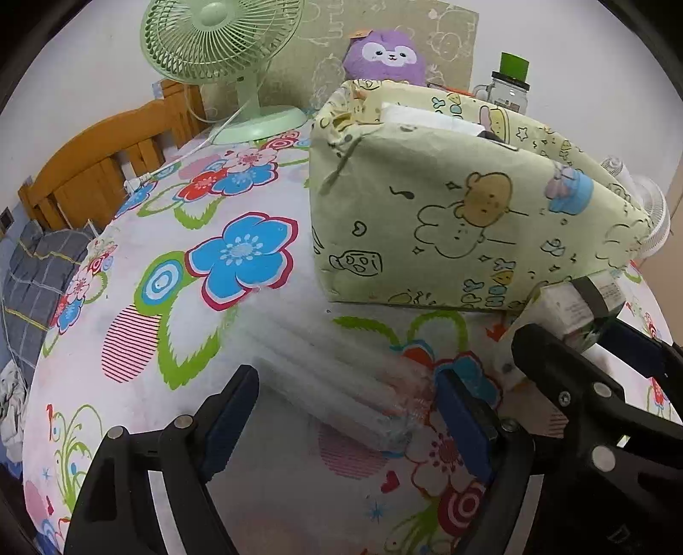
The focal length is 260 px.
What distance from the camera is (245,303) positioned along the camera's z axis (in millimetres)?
151

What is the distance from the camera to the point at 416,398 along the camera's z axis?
0.118 metres

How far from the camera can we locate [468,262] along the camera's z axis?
10.7 cm

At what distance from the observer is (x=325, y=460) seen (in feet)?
0.331

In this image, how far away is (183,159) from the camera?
30.6 centimetres

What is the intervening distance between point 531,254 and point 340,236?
0.087 meters

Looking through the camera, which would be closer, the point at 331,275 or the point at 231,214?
the point at 331,275

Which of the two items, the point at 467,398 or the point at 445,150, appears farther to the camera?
the point at 467,398

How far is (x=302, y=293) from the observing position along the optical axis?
0.508ft

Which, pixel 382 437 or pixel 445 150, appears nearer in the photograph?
pixel 445 150

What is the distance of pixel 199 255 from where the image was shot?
0.176 meters

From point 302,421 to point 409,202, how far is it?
0.338ft

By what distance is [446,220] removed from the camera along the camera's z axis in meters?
0.089

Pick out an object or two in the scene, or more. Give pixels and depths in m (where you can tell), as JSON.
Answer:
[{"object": "wooden chair", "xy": [107, 162]}, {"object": "bin", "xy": [465, 226], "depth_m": 0.091}, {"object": "floral tablecloth", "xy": [141, 299], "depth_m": 0.152}]

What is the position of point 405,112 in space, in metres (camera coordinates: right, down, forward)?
(0.046, -0.140, 0.157)

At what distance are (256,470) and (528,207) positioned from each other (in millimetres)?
157

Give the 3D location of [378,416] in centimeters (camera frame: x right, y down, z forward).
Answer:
(1.6, 5.5, 11.3)

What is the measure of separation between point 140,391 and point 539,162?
8.60 inches
